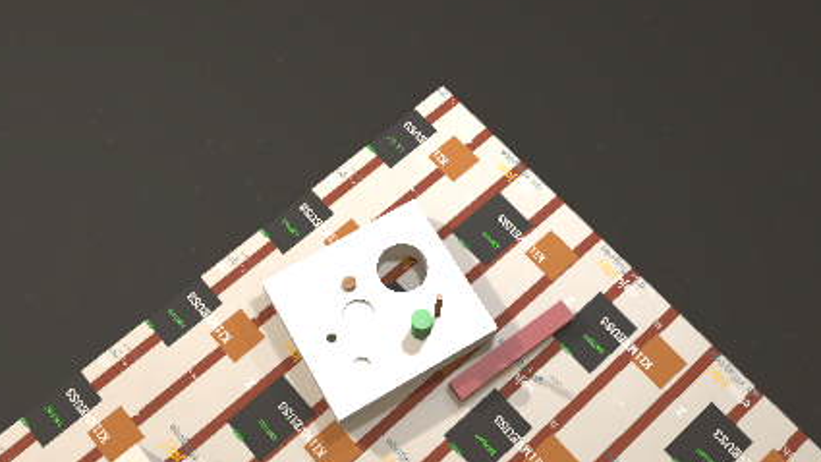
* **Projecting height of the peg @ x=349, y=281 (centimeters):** 0.9
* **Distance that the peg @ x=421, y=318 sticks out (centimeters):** 4.0
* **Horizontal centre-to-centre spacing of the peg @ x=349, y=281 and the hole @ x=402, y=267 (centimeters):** 5.7
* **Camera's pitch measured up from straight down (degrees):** 21
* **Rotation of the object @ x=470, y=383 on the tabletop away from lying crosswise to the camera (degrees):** 36
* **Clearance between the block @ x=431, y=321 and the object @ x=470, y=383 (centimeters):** 1.1
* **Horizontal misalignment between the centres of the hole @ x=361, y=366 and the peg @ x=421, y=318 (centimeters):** 6.9
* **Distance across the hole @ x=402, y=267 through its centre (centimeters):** 5.4
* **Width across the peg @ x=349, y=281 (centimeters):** 1.5
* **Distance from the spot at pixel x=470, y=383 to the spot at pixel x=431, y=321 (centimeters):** 8.7
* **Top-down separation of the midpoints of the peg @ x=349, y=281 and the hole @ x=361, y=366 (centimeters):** 8.5
